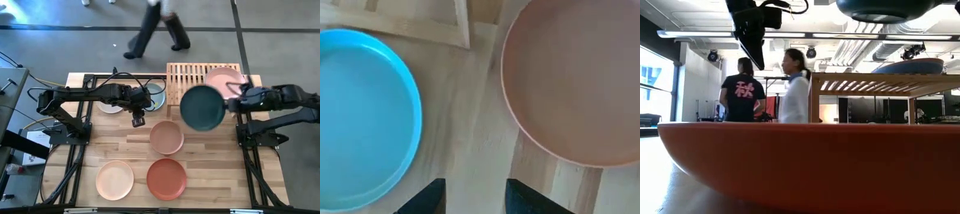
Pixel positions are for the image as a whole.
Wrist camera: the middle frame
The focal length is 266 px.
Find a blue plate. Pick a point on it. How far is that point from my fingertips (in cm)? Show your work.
Where the fingertips would meet: at (480, 191), depth ≈ 11.0 cm
Blue plate: at (335, 129), depth ≈ 28.8 cm
Forward = object depth − fingertip depth = 28.8 − 11.0 = 17.8 cm
Right of the fingertips ≈ -14.1 cm
Down from the fingertips ≈ -3.6 cm
Total distance = √(forward² + right² + down²) = √(17.8² + (-14.1)² + (-3.6)²) = 23.0 cm
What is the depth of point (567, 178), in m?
0.263
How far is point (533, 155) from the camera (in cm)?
26.7
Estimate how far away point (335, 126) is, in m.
0.289
